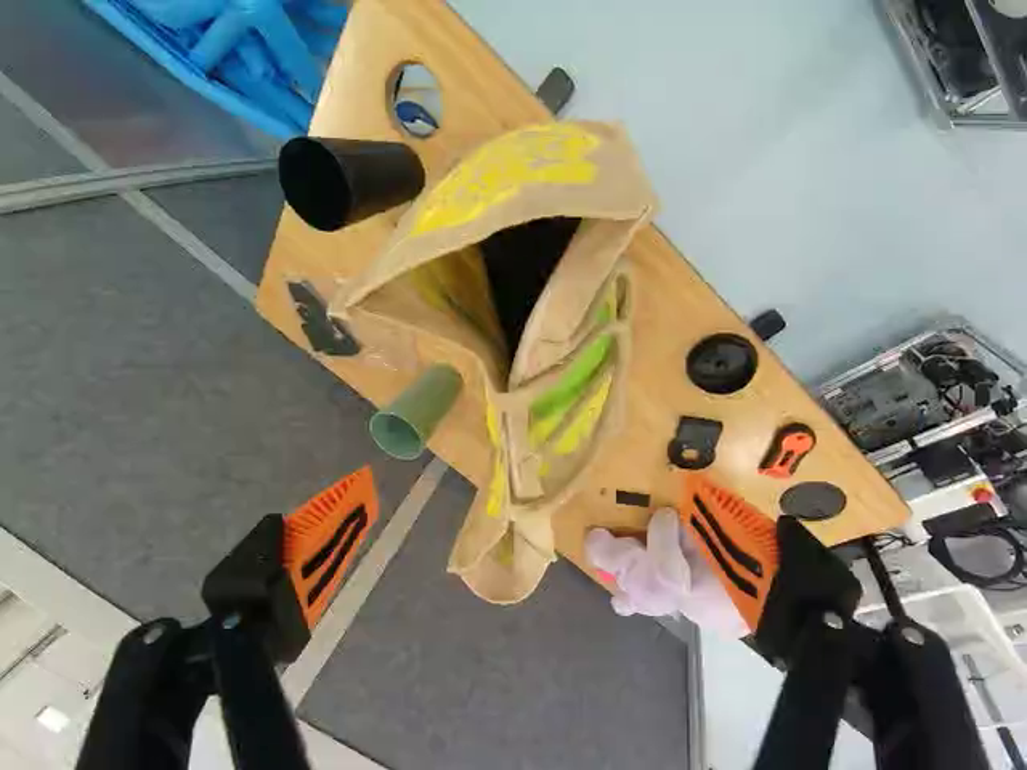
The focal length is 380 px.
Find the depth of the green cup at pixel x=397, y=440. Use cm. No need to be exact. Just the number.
62
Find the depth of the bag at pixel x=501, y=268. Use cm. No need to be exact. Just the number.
53
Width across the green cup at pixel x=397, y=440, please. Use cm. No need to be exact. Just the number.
7
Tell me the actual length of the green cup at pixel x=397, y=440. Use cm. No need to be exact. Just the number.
18
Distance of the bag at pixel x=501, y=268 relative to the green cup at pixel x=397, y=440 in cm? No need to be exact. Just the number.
32
